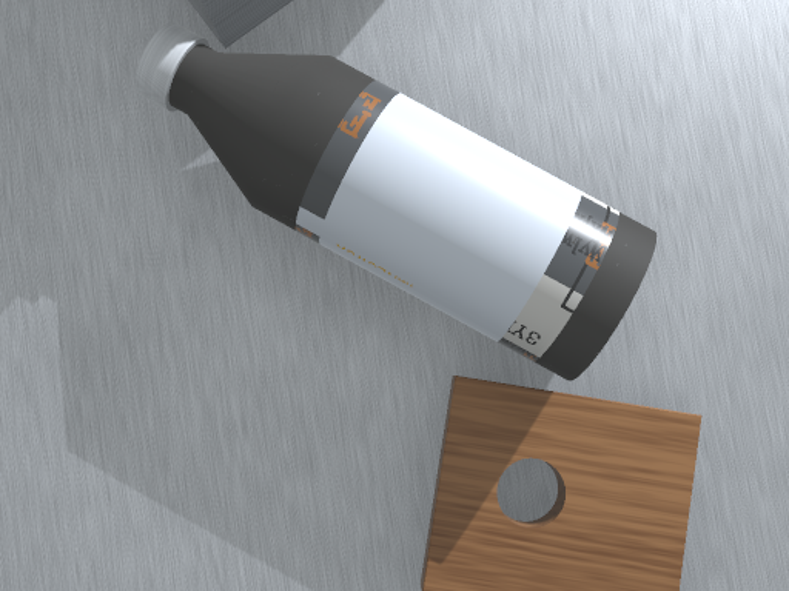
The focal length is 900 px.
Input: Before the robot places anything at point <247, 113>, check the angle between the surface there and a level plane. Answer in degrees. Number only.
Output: 29
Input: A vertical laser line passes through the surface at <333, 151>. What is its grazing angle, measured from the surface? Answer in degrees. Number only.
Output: 81
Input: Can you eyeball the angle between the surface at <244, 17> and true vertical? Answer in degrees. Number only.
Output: 0
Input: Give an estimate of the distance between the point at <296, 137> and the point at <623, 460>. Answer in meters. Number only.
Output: 0.17
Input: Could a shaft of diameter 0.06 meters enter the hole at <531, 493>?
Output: No
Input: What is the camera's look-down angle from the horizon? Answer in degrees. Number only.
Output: 85
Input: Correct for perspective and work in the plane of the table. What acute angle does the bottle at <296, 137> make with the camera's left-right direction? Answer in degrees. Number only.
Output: 29
